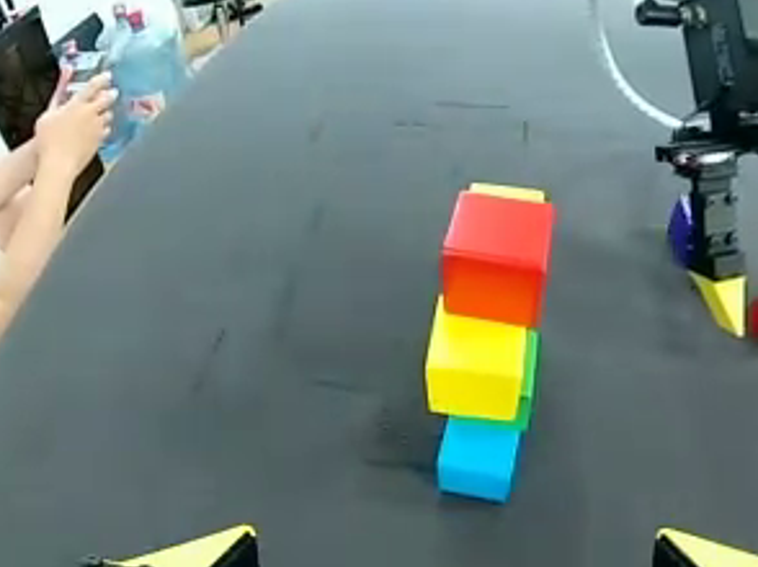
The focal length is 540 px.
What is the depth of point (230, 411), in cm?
25.8
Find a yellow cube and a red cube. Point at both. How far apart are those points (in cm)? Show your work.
Yellow cube: at (475, 354), depth ≈ 17.1 cm
Red cube: at (493, 261), depth ≈ 15.6 cm
Offset in the image plane ≈ 2.8 cm
Depth offset = 17.1 - 15.6 = 1.5 cm
Straight-line distance = √(offset in the image plane² + depth offset²) = √(2.8² + 1.5²) = 3.2 cm
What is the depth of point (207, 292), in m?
0.30
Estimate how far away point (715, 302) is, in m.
0.27
